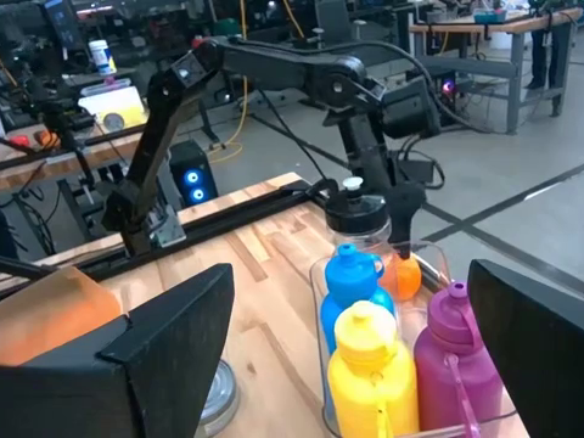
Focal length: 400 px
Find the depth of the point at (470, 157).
116.9 in.

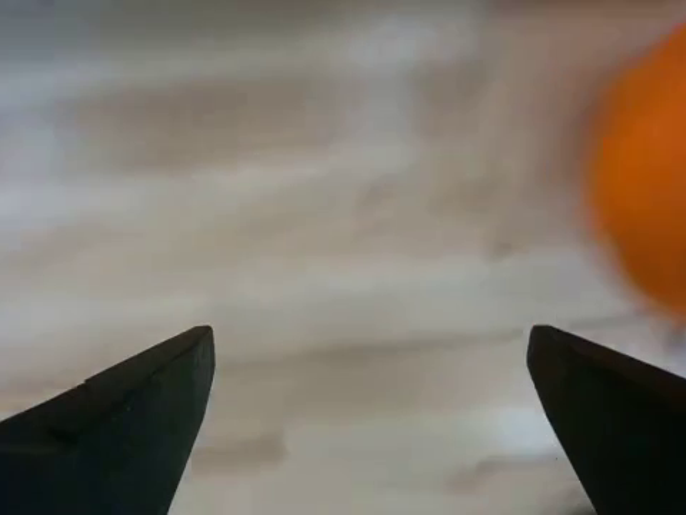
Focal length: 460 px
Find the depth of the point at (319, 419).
8.1 in.

